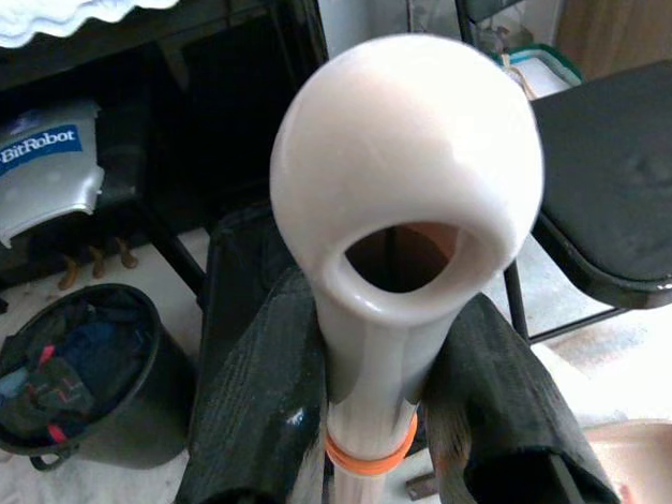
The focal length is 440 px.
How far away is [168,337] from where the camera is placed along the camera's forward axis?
0.753 meters

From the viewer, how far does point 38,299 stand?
43.83 inches

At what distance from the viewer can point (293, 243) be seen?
57mm

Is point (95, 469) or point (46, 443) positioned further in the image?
point (95, 469)

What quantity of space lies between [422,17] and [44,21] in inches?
38.46

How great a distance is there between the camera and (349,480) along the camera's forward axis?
111 mm

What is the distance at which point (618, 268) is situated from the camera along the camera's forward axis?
47.4 centimetres

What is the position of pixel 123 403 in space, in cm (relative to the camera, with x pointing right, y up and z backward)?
(-31.3, -22.4, -63.9)

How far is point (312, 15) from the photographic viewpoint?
679 mm

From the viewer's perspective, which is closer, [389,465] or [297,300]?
[297,300]

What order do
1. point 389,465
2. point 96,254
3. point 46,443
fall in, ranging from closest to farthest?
point 389,465 < point 46,443 < point 96,254

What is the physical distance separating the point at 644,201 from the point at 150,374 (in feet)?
2.384

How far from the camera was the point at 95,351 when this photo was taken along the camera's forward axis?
0.701 metres

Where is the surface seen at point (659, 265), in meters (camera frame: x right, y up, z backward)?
(0.353, -0.015, -0.467)

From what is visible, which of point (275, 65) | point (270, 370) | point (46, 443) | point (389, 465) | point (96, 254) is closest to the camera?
point (270, 370)

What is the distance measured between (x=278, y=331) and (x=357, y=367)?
1.4 cm

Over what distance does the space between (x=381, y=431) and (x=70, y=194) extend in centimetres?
65.5

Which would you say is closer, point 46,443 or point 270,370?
point 270,370

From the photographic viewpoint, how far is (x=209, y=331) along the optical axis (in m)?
0.742

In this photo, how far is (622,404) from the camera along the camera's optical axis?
2.488 ft

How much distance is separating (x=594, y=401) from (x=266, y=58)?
0.857m

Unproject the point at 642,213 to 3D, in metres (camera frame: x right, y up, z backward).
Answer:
(0.369, 0.046, -0.516)

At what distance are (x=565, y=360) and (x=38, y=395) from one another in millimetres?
909
